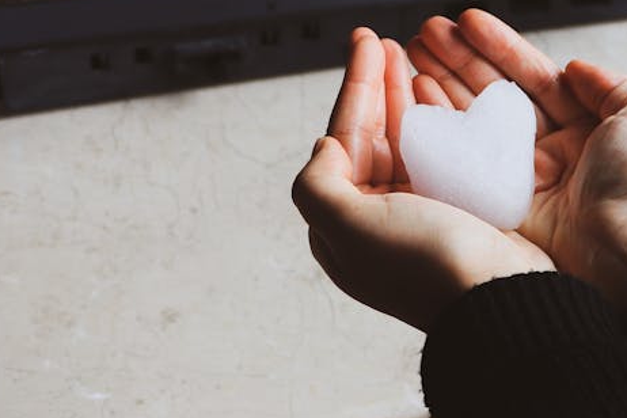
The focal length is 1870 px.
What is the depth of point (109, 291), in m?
1.13
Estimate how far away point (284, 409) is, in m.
1.06
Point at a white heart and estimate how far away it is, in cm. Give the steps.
Position in the image: (475, 154)
Edges: (403, 128), (531, 173)
Size in pixels = sqrt((531 - 403)**2 + (173 - 128)**2) = 136 px
Actual size ~ 7.2 cm
Distance from the camera = focal length * actual size / size in pixels = 1870 * 7.2 / 136 = 99.0 cm
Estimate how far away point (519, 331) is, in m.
0.85
